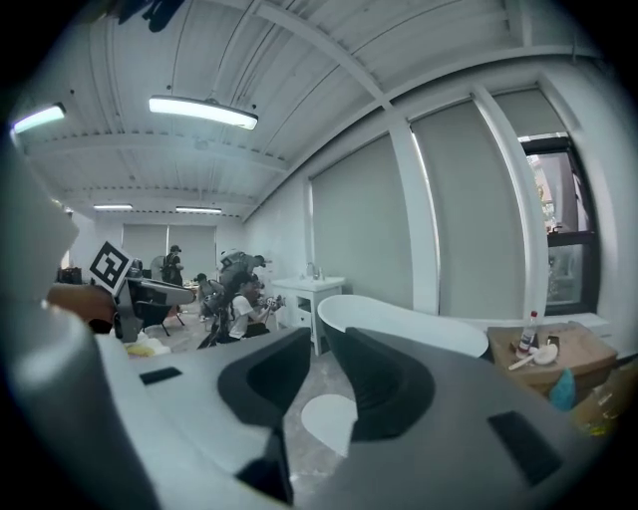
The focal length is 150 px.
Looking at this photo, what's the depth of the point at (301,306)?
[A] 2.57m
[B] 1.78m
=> B
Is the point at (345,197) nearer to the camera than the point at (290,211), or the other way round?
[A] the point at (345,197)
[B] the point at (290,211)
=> A
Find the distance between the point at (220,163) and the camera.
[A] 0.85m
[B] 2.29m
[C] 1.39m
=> B
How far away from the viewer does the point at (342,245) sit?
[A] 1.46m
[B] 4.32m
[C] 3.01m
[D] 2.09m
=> D
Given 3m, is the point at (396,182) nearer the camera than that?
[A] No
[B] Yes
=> B
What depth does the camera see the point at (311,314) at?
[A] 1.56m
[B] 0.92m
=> A
